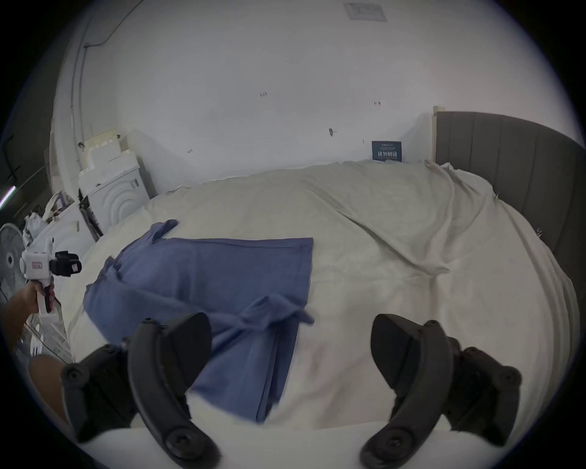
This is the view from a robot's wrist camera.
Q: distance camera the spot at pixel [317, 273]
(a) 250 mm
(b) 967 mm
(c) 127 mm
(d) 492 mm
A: a
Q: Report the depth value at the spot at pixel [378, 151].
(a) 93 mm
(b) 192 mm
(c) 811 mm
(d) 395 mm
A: c
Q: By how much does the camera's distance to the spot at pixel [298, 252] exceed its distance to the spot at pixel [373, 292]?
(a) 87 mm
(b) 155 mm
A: a
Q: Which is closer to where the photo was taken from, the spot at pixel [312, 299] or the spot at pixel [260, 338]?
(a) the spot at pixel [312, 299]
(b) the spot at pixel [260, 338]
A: b
